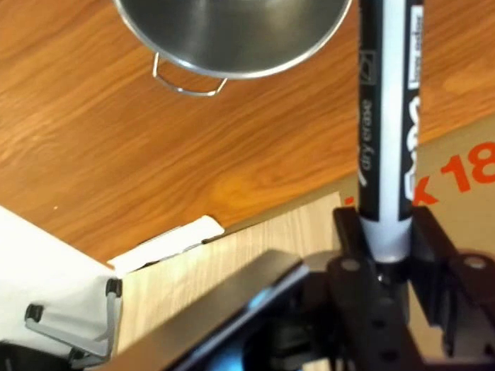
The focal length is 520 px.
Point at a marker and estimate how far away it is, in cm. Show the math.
Pixel: (389, 98)
Endpoints: (359, 97), (419, 98)
Size in pixels = √((419 − 359)² + (98 − 97)²) = 60 px
Actual size ≈ 1.6 cm
Distance from the camera = focal length × actual size ÷ size in pixels = 520 × 1.6 ÷ 60 = 13.9 cm
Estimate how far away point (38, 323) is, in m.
2.21
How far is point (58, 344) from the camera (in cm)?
240.7
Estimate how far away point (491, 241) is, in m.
0.31
